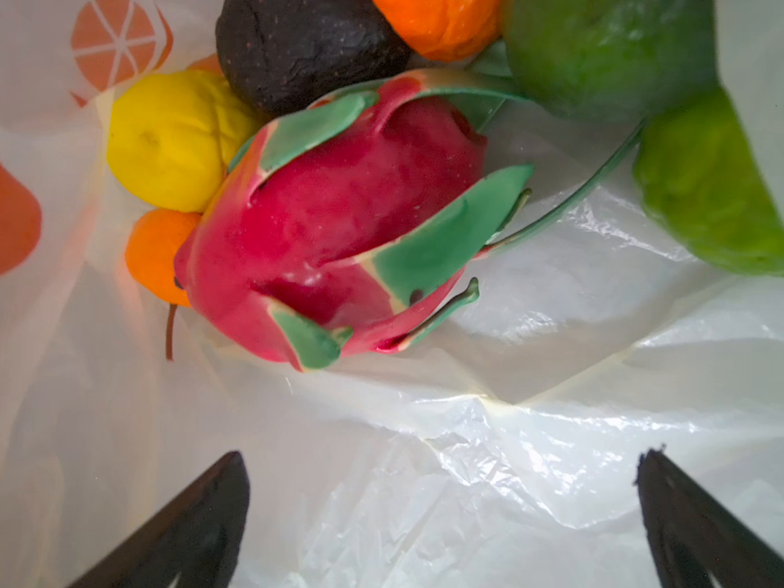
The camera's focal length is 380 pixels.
To get to the yellow fruit at (x=180, y=122) in this view, which way must the plastic bag at (x=442, y=466) slide, left or right?
Answer:
left
Select the object closer to the gripper's fingertips: the dark avocado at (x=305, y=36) or the green fruit at (x=704, y=190).
Answer:
the green fruit
i'm wondering: would 20 cm forward take the fingertips past the yellow fruit at (x=180, y=122)? Write 1 for yes and 0 for no.
Answer:
1
So to get the plastic bag at (x=442, y=466) to the green fruit at (x=704, y=190), are we moving it closer to the camera or farther from the camera?
Answer:
closer
